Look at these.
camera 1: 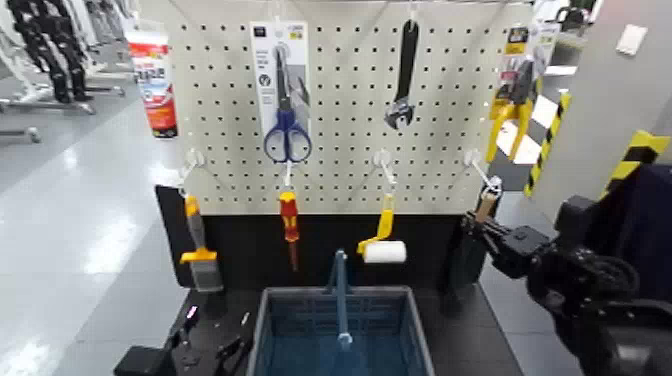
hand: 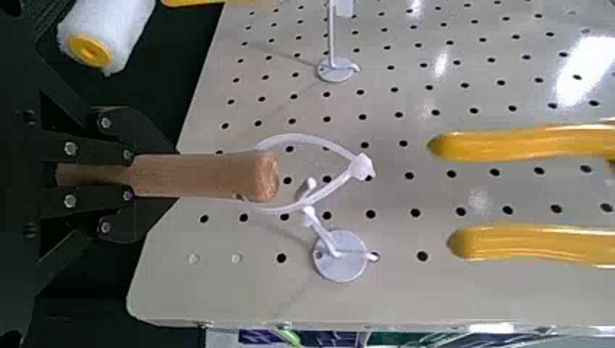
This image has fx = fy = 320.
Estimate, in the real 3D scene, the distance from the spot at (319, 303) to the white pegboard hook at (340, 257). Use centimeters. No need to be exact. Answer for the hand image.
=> 3 cm
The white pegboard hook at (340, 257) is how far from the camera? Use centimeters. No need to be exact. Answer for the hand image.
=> 19 cm
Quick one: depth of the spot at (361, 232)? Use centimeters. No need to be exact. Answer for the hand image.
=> 20 cm
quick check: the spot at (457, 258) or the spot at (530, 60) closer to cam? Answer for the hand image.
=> The spot at (457, 258)
